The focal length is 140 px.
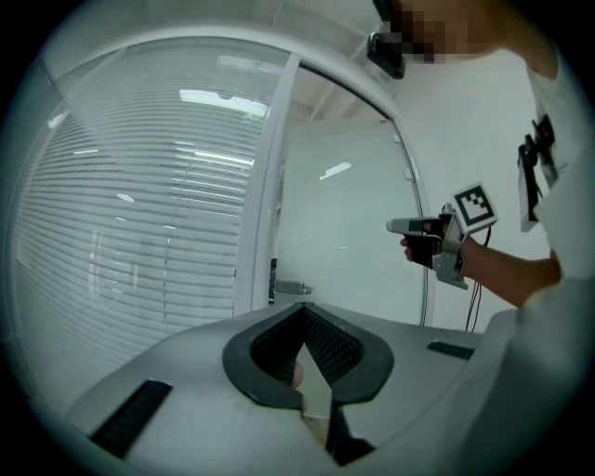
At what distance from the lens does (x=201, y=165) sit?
30.2 cm

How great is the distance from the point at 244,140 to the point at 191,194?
0.219 m

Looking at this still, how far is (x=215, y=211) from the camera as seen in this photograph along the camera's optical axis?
0.307 m

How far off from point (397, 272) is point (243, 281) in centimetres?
65.2

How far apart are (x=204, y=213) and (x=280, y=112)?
460 mm

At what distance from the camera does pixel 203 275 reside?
0.911ft

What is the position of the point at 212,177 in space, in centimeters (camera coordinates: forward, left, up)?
(31.2, 22.1, 15.1)

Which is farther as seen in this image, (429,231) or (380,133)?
(380,133)

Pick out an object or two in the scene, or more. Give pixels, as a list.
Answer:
- handle (292,288)

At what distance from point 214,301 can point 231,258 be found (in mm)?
110

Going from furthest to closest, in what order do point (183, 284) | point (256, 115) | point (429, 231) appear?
1. point (256, 115)
2. point (183, 284)
3. point (429, 231)

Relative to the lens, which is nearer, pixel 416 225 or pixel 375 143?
pixel 416 225

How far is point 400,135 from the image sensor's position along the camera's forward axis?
2.665ft

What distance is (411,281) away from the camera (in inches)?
23.46

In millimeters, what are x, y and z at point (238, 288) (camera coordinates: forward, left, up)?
(301, 140, -123)

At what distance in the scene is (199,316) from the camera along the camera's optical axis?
25.9cm

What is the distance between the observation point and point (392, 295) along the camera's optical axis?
54.3cm

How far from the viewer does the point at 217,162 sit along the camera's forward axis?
320mm
